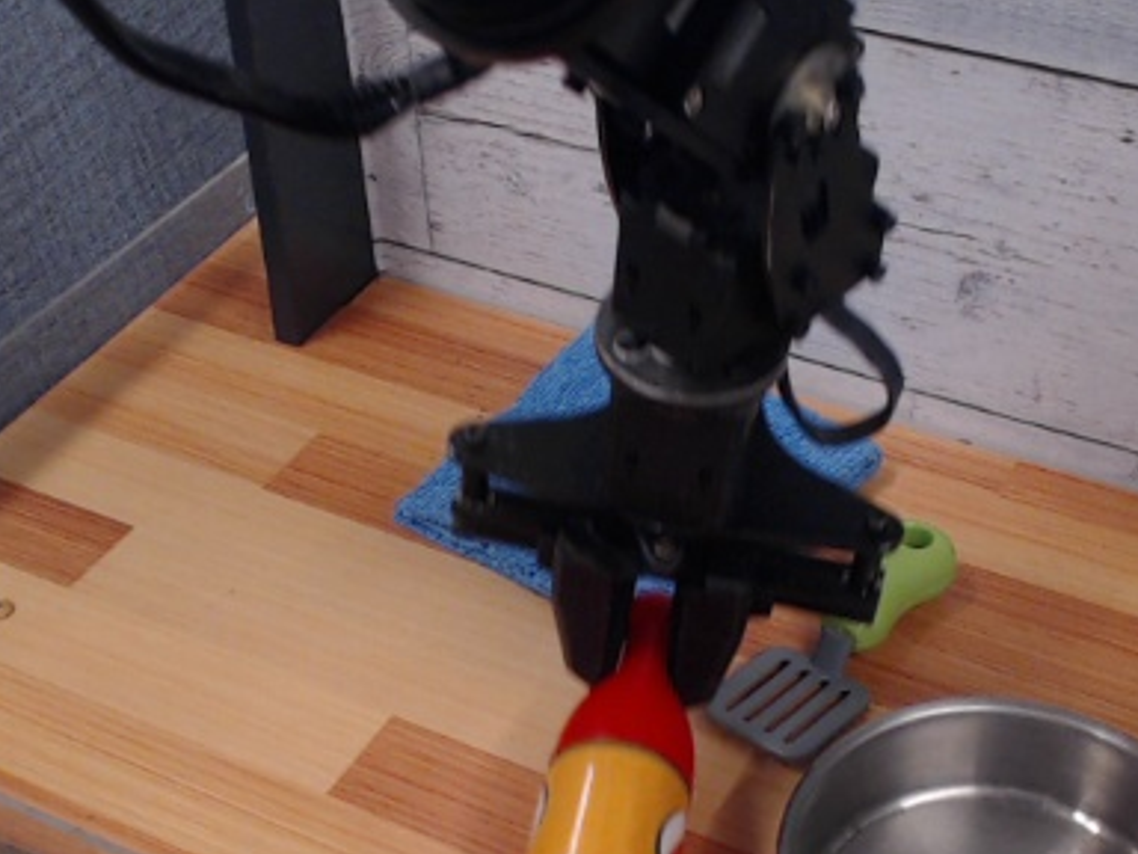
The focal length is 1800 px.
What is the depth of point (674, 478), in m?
0.386
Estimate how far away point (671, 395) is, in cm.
35.5
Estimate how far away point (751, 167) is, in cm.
30.5
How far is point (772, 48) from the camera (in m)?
0.285
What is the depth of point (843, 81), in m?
0.309
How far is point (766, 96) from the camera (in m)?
0.292
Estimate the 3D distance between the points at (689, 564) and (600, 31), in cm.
18.8
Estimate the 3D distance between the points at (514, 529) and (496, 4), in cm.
19.2
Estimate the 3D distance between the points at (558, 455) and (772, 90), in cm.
12.8
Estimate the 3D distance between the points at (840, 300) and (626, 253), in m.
0.044
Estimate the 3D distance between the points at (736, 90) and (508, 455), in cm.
13.5
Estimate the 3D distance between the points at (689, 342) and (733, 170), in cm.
5.6
